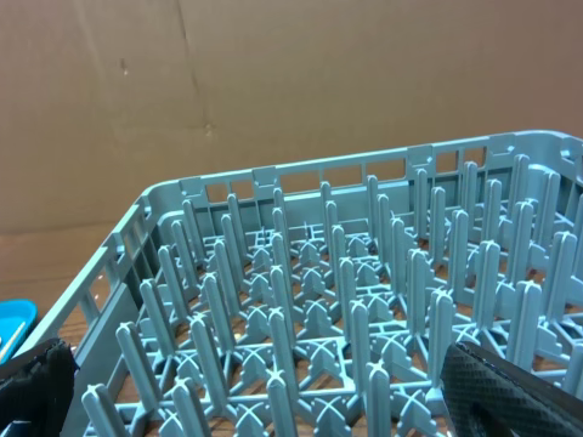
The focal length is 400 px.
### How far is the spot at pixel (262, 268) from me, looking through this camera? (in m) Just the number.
0.45

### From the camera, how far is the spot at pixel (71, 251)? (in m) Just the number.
0.58

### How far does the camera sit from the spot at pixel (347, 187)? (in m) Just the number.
0.51

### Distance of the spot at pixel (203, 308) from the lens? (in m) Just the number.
0.40

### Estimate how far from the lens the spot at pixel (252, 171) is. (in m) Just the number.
0.49

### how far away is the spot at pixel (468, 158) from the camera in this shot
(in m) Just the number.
0.50

